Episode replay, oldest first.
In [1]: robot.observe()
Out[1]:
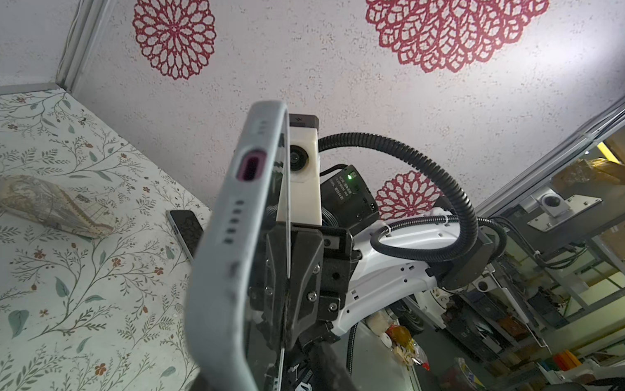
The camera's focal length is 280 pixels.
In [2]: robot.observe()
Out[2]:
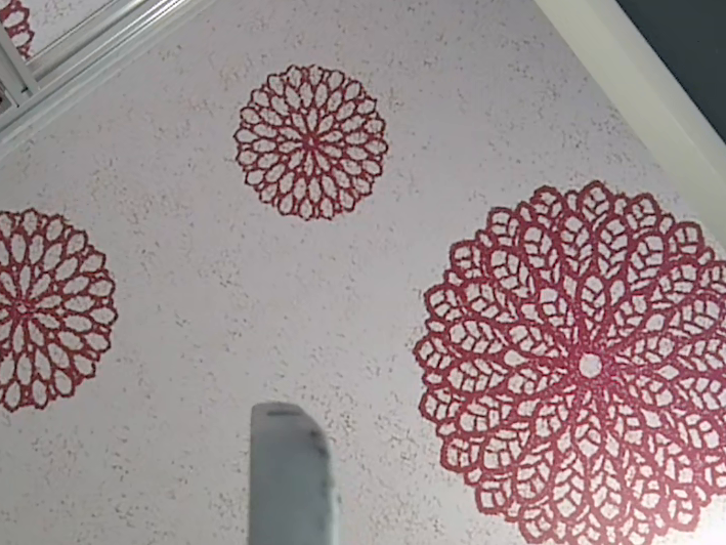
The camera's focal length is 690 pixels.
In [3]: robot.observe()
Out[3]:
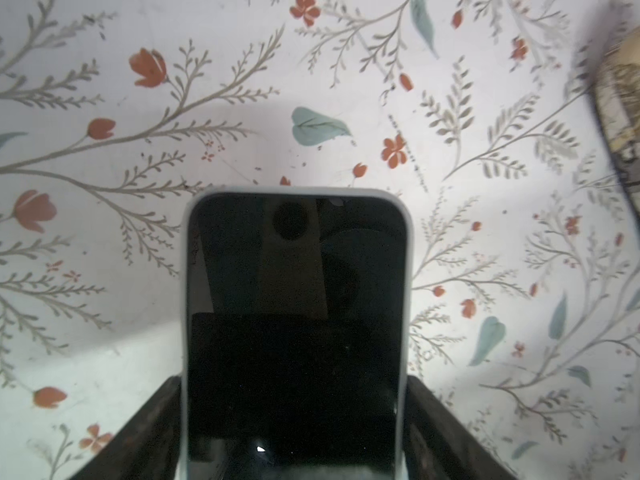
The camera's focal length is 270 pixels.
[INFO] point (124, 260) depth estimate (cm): 10.7
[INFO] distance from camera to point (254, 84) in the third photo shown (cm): 12.1
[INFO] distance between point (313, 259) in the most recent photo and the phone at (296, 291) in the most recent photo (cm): 1.0
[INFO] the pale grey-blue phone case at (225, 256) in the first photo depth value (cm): 5.5
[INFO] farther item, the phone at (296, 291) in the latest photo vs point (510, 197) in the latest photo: point (510, 197) in the latest photo
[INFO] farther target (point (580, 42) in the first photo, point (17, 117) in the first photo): point (580, 42) in the first photo
